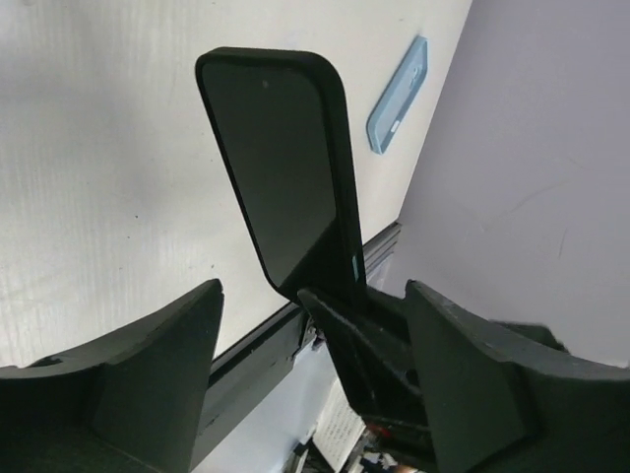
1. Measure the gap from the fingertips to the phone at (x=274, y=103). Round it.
Roughly 7 cm.
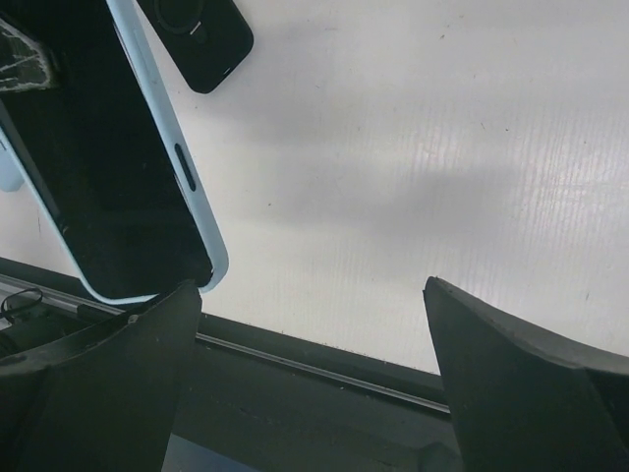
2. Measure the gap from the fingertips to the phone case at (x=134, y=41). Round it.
Roughly 11 cm.
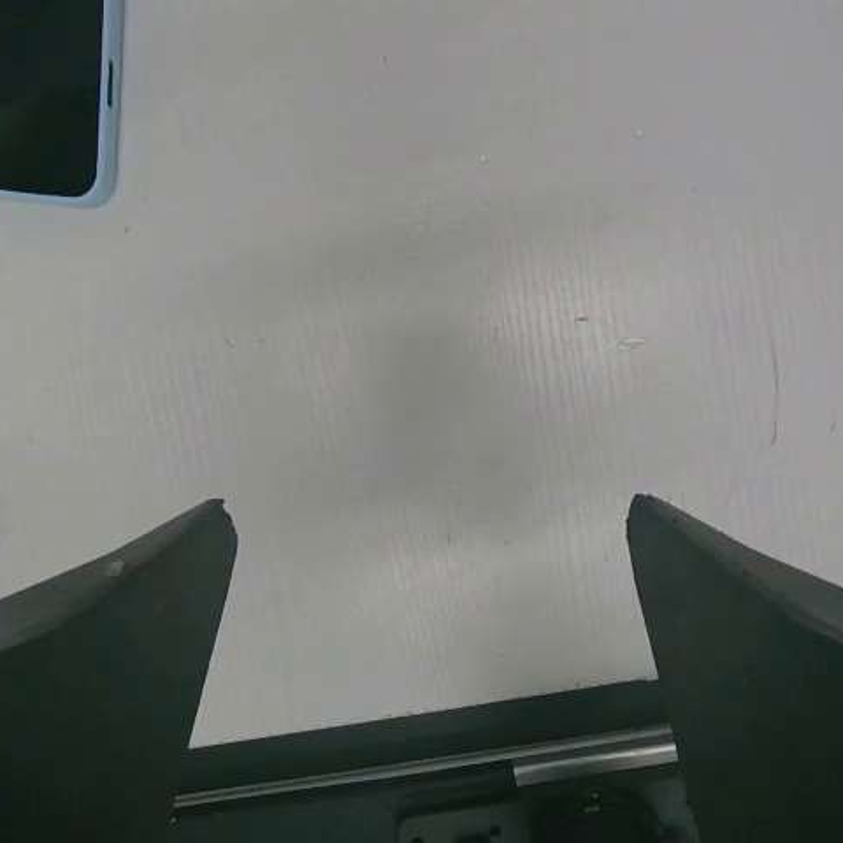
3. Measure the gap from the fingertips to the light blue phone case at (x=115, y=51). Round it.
Roughly 27 cm.
